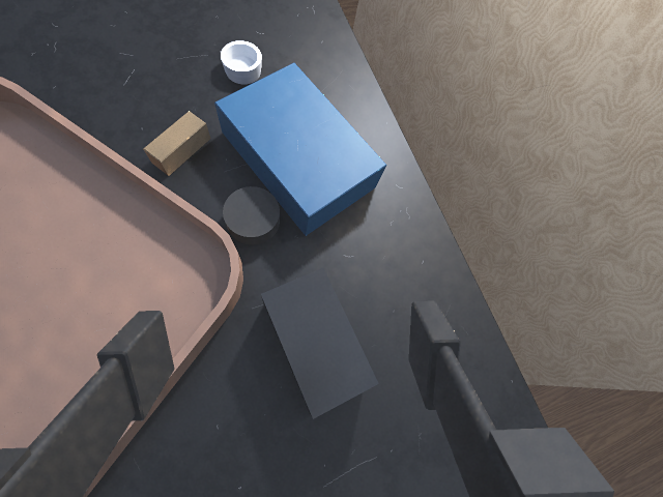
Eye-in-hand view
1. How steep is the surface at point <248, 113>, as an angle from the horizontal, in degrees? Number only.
0
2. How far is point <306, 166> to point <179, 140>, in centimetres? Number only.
12
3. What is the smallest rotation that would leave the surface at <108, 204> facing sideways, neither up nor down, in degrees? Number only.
90
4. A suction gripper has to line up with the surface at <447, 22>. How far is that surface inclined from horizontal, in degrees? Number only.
90
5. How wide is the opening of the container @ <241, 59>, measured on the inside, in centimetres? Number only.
3
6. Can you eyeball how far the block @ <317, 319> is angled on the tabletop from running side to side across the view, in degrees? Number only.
65
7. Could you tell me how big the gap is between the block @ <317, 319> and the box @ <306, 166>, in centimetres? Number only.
4
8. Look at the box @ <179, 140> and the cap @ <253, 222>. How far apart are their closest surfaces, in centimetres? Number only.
6
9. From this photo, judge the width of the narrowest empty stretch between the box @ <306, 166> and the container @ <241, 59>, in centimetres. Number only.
3
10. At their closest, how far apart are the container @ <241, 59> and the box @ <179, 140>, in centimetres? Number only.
7
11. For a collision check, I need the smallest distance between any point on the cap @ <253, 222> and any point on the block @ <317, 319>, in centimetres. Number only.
5
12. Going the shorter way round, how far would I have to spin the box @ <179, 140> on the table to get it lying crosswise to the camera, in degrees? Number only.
53
